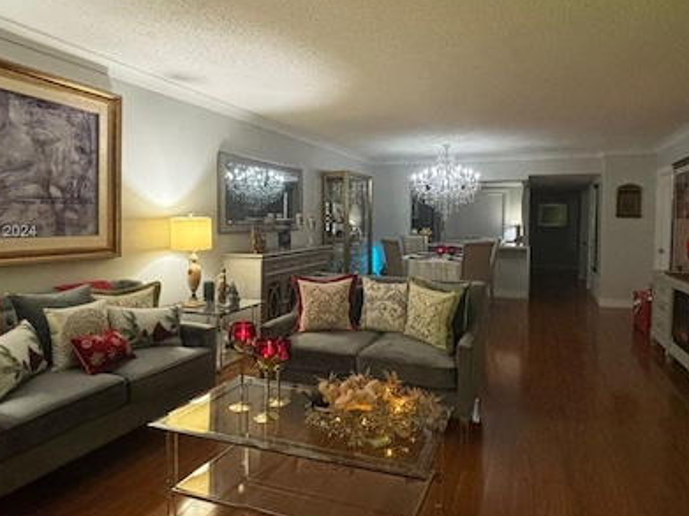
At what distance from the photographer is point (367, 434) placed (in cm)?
200

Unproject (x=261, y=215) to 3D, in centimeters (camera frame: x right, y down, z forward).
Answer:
(-93, -51, 531)

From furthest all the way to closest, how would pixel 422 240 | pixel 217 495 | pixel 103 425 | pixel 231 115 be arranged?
1. pixel 422 240
2. pixel 231 115
3. pixel 103 425
4. pixel 217 495

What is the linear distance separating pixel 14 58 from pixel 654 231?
772cm

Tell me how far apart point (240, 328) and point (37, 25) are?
223cm

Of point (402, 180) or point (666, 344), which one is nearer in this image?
point (666, 344)

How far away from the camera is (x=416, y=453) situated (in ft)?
6.29

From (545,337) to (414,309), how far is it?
109 inches

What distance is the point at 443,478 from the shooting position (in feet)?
8.09

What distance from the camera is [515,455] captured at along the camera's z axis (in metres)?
2.67

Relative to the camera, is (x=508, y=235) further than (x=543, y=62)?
Yes

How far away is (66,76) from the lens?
319 centimetres

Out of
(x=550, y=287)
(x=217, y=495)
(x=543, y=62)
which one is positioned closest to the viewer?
(x=217, y=495)

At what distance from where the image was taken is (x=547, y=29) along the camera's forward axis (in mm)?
2487

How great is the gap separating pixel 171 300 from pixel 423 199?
5.14m

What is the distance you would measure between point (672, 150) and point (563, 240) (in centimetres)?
580

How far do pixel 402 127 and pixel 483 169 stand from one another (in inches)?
117

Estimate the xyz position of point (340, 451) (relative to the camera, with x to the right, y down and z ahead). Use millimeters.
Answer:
(-3, 783, 1919)

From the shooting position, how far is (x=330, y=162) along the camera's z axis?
7.00 meters

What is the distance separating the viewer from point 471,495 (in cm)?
230

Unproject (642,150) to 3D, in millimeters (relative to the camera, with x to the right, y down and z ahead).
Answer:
(4520, -1638, 6503)

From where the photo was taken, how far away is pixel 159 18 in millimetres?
2624

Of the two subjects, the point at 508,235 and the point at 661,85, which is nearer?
the point at 661,85
